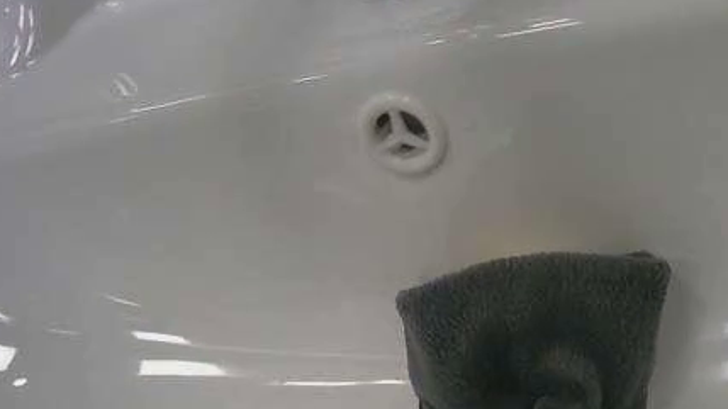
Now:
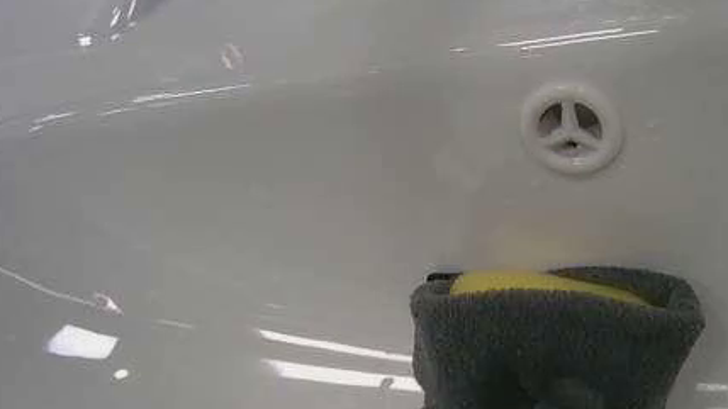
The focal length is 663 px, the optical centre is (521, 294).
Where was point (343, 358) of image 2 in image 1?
[246, 360]
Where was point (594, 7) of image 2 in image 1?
[415, 25]
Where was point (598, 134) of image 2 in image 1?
[425, 137]
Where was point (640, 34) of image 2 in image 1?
[450, 46]
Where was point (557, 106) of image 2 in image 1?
[385, 115]
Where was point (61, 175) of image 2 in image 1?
out of view
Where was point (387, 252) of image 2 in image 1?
[271, 257]
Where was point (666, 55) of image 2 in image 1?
[471, 63]
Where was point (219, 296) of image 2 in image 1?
[128, 310]
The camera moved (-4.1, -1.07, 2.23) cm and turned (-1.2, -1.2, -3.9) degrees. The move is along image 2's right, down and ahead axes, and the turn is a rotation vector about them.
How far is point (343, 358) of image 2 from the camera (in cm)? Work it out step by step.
Same point in image 1: (246, 360)
Lens distortion: small
Corrected for the turn = (246, 360) rotated by (1.2, 1.2, 3.9) degrees = (259, 327)
Parallax in x = 259 − 343 = -84 px
Pixels from centre = 259 − 521 = -262 px
Depth = (focal length × move right − pixels from centre × move ahead) ÷ parallax = (663 × (-4.1) − (-262) × 2.23) ÷ (-84) = (-2718.3 − (-584.26)) ÷ (-84) = -2134.04 ÷ (-84) = 25.4 cm
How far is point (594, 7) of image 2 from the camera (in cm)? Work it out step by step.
Same point in image 1: (415, 25)
Lens distortion: small
Corrected for the turn = (415, 25) rotated by (1.2, 1.2, 3.9) degrees = (447, 3)
Parallax in x = 447 − 594 = -147 px
Pixels from centre = 447 − 521 = -74 px
Depth = (focal length × move right − pixels from centre × move ahead) ÷ parallax = (663 × (-4.1) − (-74) × 2.23) ÷ (-147) = (-2718.3 − (-165.02)) ÷ (-147) = -2553.28 ÷ (-147) = 17.4 cm
